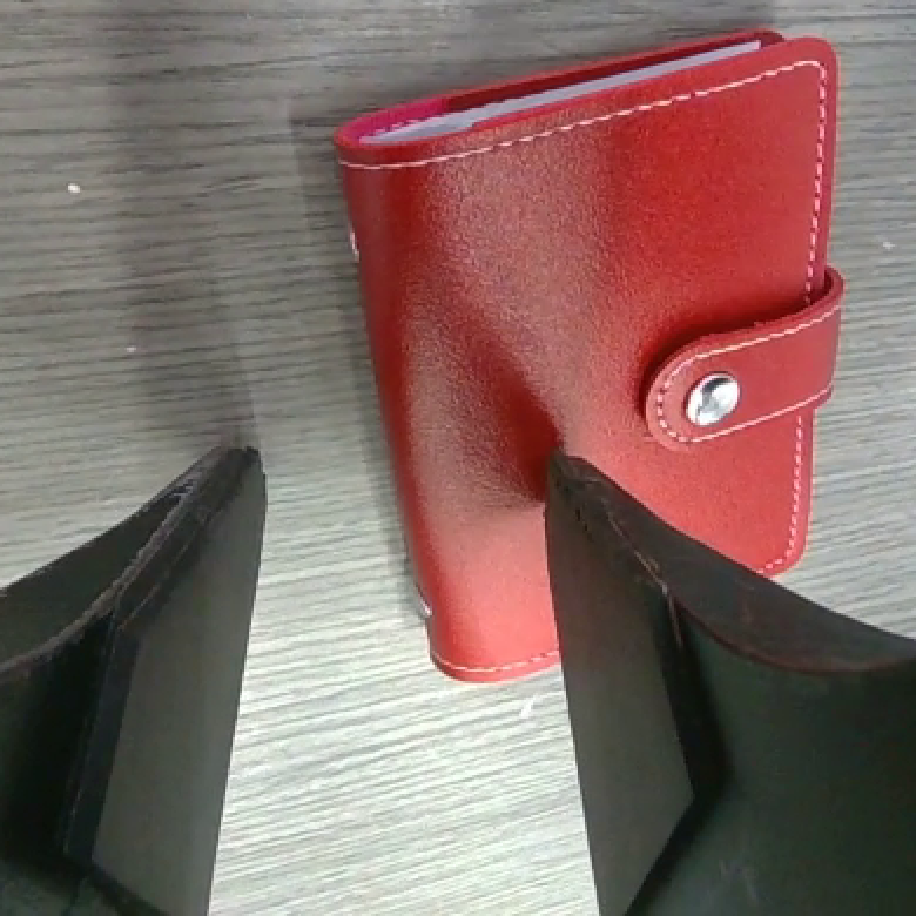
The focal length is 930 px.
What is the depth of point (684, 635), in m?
0.076
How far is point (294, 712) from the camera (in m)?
0.183
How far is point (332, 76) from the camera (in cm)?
13.0
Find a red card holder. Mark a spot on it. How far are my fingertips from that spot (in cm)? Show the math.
Where the fingertips would meet: pixel (399, 470), depth ≈ 14.9 cm
Red card holder: pixel (597, 280), depth ≈ 13.6 cm
Ahead = object depth - fingertip depth = 13.6 - 14.9 = -1.3 cm
Right of the fingertips ≈ 3.0 cm
Down from the fingertips ≈ -3.0 cm
Straight-line distance = √(ahead² + right² + down²) = √((-1.3)² + 3.0² + (-3.0)²) = 4.4 cm
